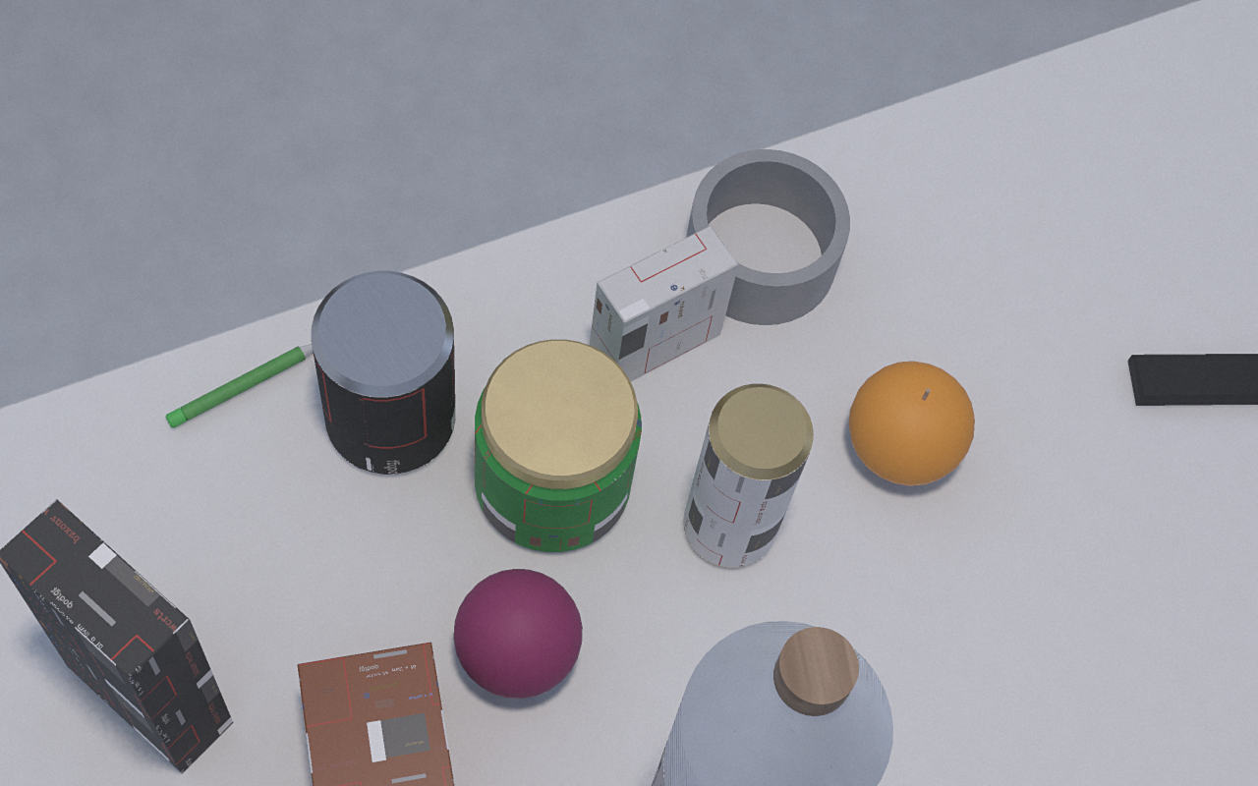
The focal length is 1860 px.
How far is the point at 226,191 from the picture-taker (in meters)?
1.97

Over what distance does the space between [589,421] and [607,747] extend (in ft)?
0.58

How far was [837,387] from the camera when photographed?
1.10 meters

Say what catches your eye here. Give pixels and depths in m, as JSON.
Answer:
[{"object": "jar", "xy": [555, 445], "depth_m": 0.956}, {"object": "can", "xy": [747, 474], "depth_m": 0.924}]

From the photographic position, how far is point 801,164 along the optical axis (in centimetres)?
110.5

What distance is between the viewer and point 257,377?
106.2 centimetres

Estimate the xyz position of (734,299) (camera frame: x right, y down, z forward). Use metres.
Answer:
(0.062, -0.055, 1.090)

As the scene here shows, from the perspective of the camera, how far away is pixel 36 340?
187.7cm

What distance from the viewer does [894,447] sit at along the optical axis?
40.30 inches

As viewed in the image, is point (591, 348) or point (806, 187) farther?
point (806, 187)

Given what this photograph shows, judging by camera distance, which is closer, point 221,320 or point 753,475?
point 753,475

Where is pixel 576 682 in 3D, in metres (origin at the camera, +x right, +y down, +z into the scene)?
(-0.028, 0.156, 1.007)

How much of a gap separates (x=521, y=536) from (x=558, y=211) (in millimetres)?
1006

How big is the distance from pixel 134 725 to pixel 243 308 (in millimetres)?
993

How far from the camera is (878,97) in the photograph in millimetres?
2084

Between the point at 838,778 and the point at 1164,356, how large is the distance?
47.4cm

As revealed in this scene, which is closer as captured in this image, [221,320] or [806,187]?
[806,187]

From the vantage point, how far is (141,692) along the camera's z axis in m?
0.84
